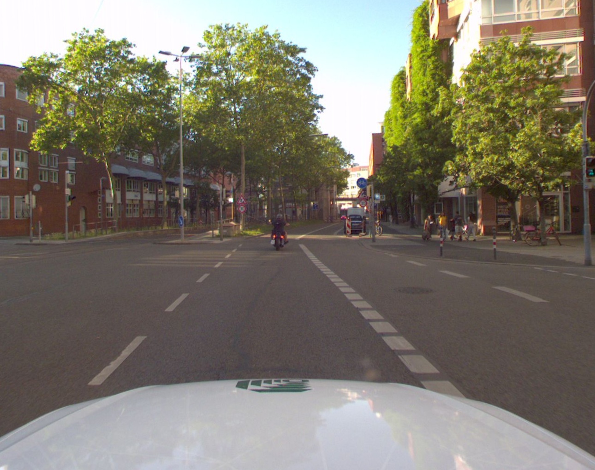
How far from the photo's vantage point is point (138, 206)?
7004cm

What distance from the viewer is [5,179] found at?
43522mm

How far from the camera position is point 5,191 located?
43.6 metres

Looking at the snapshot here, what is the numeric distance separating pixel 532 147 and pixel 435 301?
50.1 feet

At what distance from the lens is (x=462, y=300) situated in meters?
7.63

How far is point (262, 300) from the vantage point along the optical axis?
766 cm

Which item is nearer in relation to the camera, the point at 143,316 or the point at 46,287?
the point at 143,316

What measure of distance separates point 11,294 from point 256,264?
264 inches

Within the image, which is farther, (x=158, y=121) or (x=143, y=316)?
(x=158, y=121)

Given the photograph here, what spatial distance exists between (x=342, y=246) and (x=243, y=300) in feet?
45.3

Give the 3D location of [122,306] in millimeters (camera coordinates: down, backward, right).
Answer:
(1128, -7071, -2843)

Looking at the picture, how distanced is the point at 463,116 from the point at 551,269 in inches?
560

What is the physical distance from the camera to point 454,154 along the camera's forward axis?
25297 millimetres

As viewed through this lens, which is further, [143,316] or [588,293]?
[588,293]

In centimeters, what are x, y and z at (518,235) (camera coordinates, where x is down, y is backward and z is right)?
(-3, -2569, 1201)

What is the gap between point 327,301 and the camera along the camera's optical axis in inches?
297

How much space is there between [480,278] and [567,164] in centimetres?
1347

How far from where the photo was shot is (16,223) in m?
44.4

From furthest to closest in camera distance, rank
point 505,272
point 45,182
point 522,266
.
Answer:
1. point 45,182
2. point 522,266
3. point 505,272

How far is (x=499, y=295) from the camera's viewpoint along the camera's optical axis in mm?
8096

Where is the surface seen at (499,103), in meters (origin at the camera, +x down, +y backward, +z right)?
(-6.43, -22.51, 9.82)

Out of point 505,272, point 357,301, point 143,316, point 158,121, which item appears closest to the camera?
point 143,316

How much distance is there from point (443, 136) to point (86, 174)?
46.9 meters
